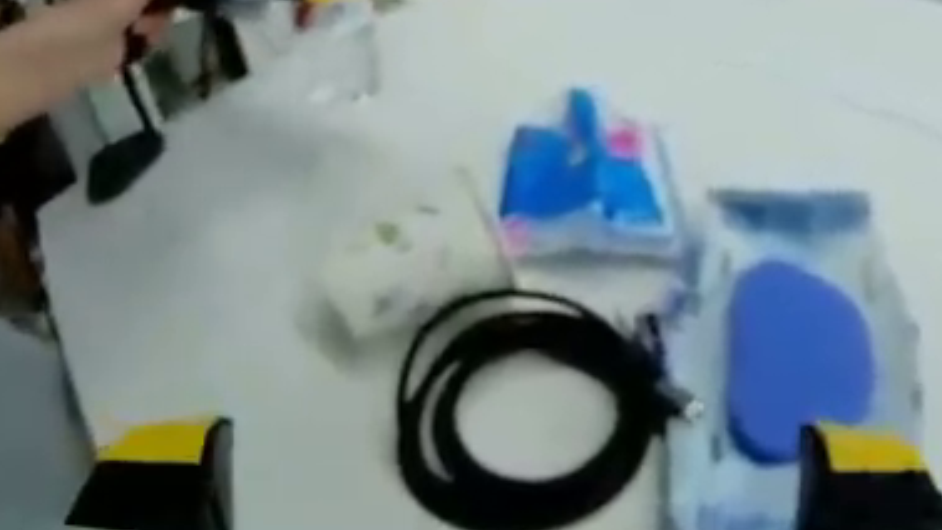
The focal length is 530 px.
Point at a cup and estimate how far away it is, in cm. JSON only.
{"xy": [423, 250], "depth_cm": 22.7}
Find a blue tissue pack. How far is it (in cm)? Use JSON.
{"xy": [789, 329], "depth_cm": 21.6}
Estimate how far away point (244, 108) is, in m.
0.50
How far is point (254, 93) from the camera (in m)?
0.54
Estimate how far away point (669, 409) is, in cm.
19.2
